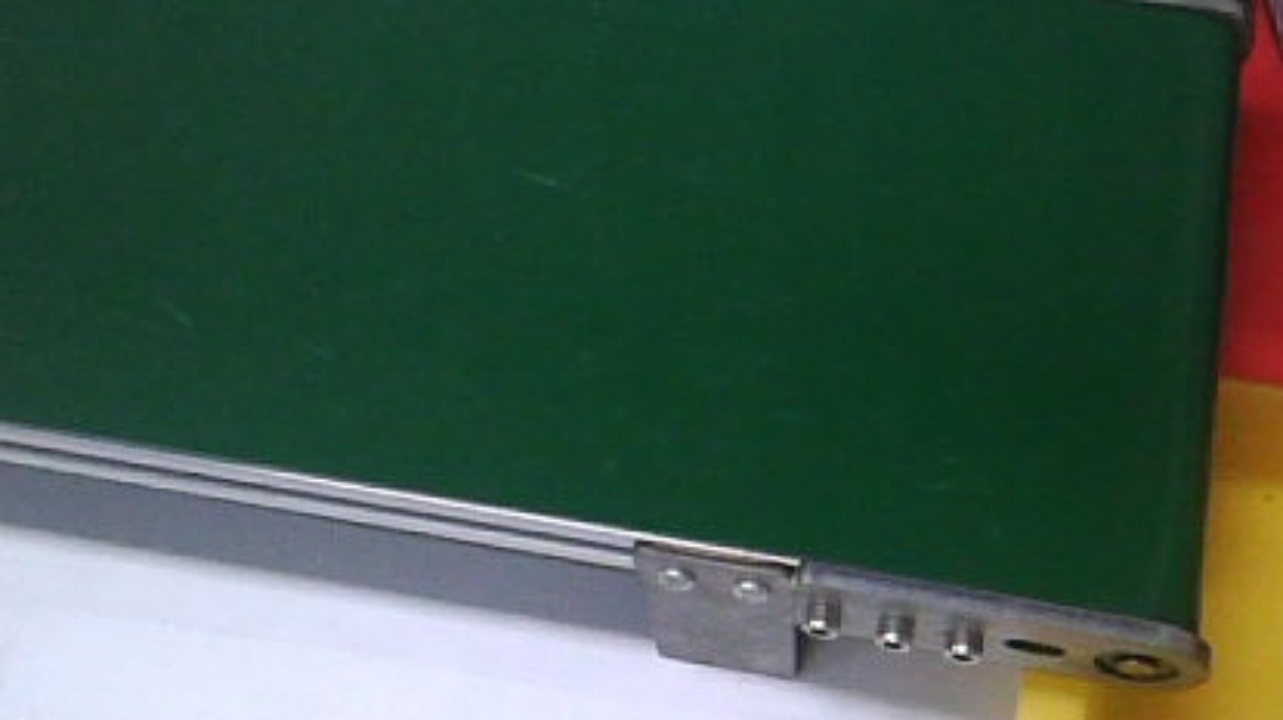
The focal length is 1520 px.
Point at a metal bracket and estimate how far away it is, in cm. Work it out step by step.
Position in the image: (721, 604)
Edge pixels: (647, 597), (796, 619)
Size in pixels = √((796 − 647)² + (619 − 597)²) = 151 px
True size ≈ 3.4 cm
Distance from the camera = focal length × true size / size in pixels = 1520 × 3.4 / 151 = 34.2 cm
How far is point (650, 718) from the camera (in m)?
0.36
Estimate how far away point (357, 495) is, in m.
0.31
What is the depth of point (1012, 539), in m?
0.30
